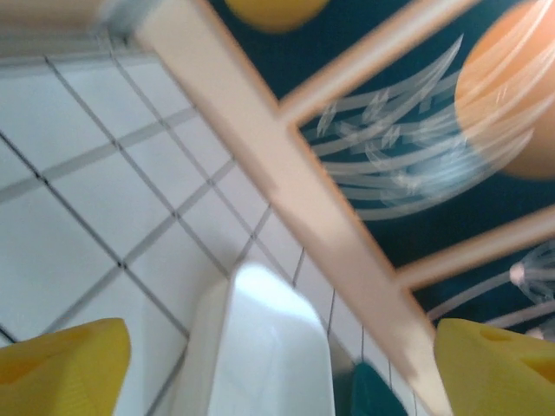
**Estimate how far from the lens the teal bin @ (368, 394) is.**
48.1cm

**What's the z-distance of the spot at (28, 204) from the camera?**
26.8cm

**What is the true 3D distance from the white bin @ (260, 347) to the teal bin @ (368, 394)?**
19.9cm

**So how far away from us is the white bin @ (260, 347) in this picture?**
39.8cm

**What's the length of the vector from the spot at (67, 81) to the spot at (209, 309)?**
28.2cm

